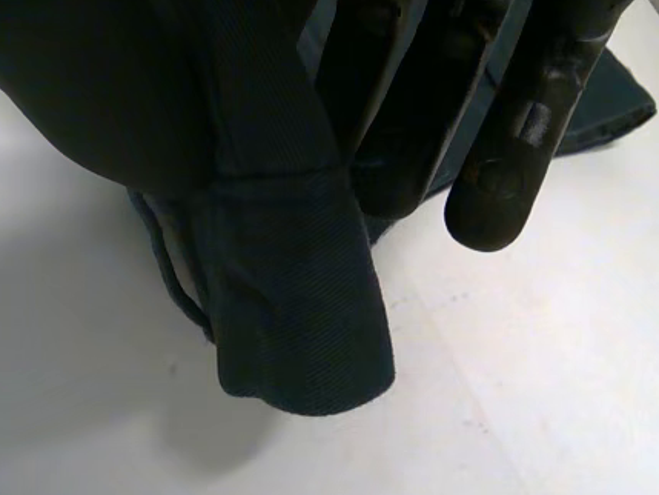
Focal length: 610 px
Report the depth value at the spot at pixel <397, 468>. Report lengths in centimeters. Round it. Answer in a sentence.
The range from the camera to the spot at pixel <397, 468> is 19 cm.

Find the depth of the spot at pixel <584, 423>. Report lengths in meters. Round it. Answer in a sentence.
Along the camera's viewing axis, the spot at pixel <584, 423> is 0.25 m out.

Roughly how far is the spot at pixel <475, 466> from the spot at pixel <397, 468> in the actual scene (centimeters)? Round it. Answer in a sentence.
The distance separating the spot at pixel <475, 466> and the spot at pixel <397, 468> is roughly 3 cm.

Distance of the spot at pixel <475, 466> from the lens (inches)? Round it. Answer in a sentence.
Looking through the camera, the spot at pixel <475, 466> is about 8 in away.

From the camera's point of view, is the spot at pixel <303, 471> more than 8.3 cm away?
yes

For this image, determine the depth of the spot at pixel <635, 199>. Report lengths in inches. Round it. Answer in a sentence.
The z-distance from the camera to the spot at pixel <635, 199> is 15 in.

